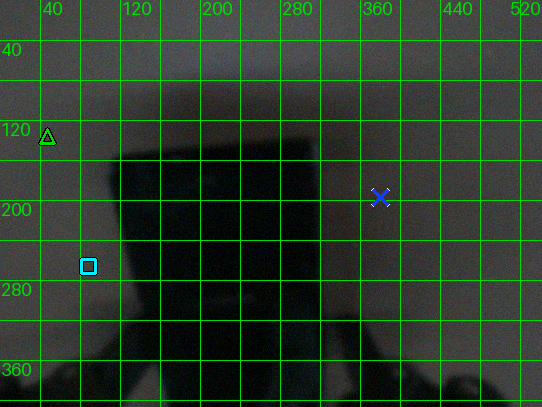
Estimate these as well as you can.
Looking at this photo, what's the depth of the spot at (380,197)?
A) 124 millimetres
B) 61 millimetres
A) 124 millimetres
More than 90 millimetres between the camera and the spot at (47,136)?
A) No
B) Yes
B) Yes
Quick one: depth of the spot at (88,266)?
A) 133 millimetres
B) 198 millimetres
A) 133 millimetres
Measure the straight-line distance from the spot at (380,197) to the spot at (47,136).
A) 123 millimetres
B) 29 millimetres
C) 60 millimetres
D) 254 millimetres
A) 123 millimetres
